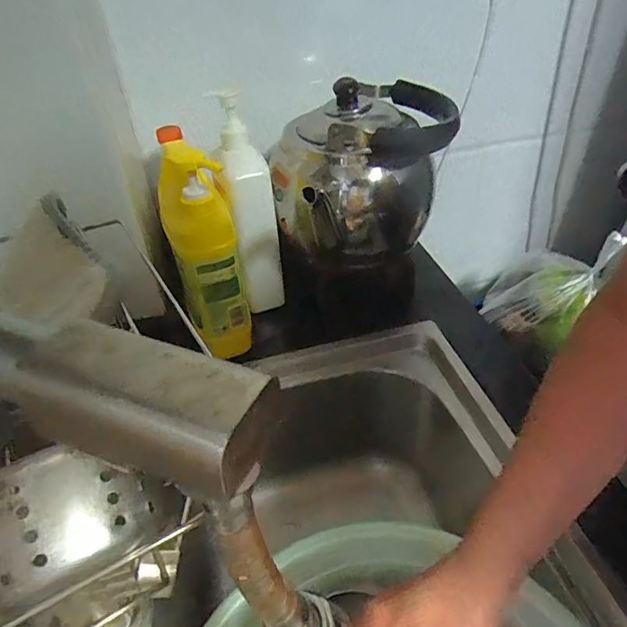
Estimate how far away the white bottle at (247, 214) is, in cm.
56.4
